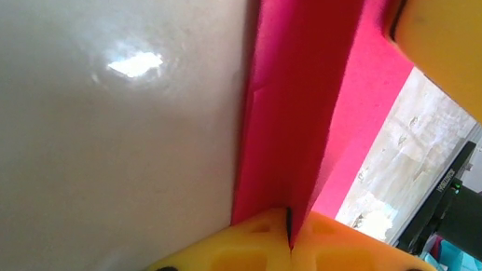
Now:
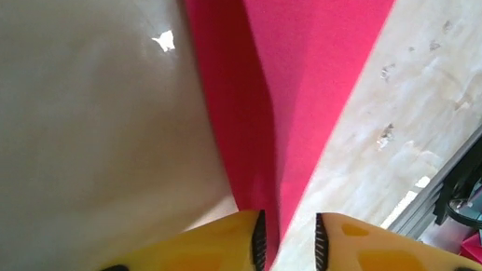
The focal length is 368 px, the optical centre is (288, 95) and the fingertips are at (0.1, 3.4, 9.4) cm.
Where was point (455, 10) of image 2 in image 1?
[420, 107]
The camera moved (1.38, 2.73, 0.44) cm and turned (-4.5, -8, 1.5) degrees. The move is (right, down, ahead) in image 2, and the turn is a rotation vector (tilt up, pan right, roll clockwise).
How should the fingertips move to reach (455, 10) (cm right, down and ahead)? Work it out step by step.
Match in image 1: (420, 107)
Lens distortion: small
Corrected for the turn = (420, 107) rotated by (4.5, 8, -1.5) degrees = (482, 73)
Disparity in y = 73 - 10 = 63 px
Pixels from centre = 73 - 95 = -22 px
Depth = (focal length × move down - pixels from centre × move ahead) / disparity = (368 × 2.73 - (-22) × 0.44) / 63 = (1004.64 - (-9.68)) / 63 = 1014.32 / 63 = 16.1 cm
Right of the camera = (x - centre x) × depth / focal length = (455 - 288) × 16.1 / 368 = 7.3 cm
Down from the camera = (y - centre y) × depth / focal length = (10 - 95) × 16.1 / 368 = -3.7 cm
From the fingertips = (right, down, depth) - fingertips = (7.3, -3.7, 16.1) - (0.1, 3.4, 9.4) = (7.2, -7.1, 6.7) cm
Is that point where the fingertips would close? no
